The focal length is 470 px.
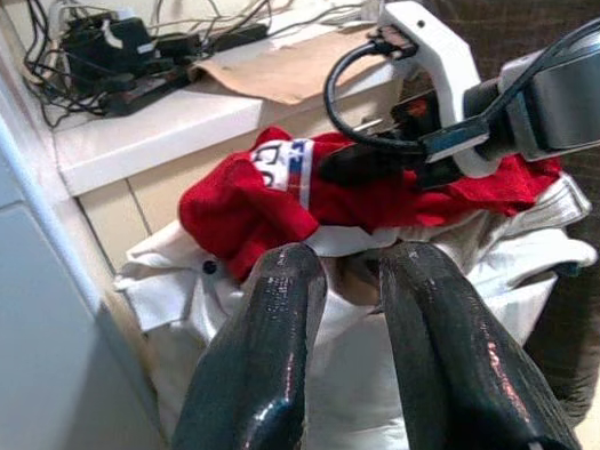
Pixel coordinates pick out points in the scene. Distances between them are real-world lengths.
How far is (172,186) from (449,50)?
44.1cm

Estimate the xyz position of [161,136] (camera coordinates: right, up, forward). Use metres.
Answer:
(-0.175, 0.111, 0.587)

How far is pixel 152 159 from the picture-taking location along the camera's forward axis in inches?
23.26

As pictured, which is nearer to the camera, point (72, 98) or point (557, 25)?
point (557, 25)

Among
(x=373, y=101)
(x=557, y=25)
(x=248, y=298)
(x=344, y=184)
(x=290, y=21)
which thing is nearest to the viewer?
(x=248, y=298)

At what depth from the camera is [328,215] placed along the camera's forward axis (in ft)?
1.101

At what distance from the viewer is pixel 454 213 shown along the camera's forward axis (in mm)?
370

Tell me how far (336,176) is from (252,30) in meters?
0.839

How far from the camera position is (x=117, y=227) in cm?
61.1

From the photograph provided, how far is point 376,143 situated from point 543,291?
222 mm

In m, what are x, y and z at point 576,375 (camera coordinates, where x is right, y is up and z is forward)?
(0.317, -0.173, 0.521)

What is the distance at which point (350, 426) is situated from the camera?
0.354 meters

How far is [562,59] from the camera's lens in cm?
23.7

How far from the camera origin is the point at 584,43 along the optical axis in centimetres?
23.2

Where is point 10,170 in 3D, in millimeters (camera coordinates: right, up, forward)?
(-184, 34, 296)

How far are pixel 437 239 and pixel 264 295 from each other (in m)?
0.325

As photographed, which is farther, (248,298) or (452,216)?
(452,216)

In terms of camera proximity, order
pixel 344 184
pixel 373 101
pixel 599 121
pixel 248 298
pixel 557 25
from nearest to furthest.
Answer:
pixel 248 298 < pixel 599 121 < pixel 344 184 < pixel 557 25 < pixel 373 101

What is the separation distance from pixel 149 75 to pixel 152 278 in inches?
21.37

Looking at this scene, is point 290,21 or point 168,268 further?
point 290,21

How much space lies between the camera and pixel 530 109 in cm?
25.1

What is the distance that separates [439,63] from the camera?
269 millimetres

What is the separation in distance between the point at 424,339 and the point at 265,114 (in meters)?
0.598
